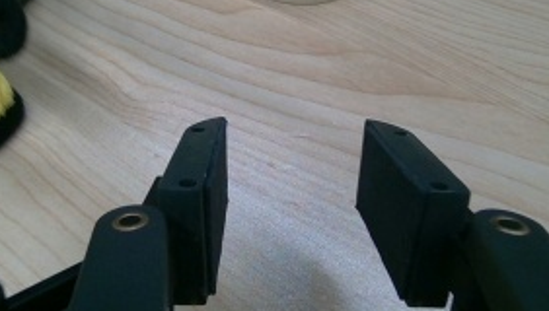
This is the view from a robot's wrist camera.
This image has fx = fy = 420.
Q1. Tell me how far into the scene point <304, 84> sits, measured from the camera. (Unit: inches) A rough figure will do. Just the number.
A1. 7

Q2. What's the distance between point <156, 152> and point <248, 276>, in inches? A rough figure will do. Just the number.
A2. 2

Q3. Between point <248, 276> and point <285, 67>, which is further from where the shot was taken?
A3. point <285, 67>

Q4. distance camera point <178, 183>
(Unit: inches) A rough figure will do. Just the number.
A4. 3

